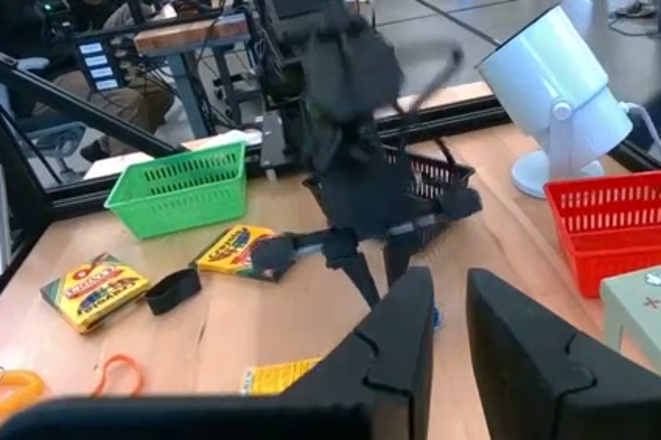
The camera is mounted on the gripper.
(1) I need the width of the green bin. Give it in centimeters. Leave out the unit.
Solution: 15.1
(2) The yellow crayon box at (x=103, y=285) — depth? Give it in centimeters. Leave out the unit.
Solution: 50.2
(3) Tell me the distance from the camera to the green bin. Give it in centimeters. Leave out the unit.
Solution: 56.6
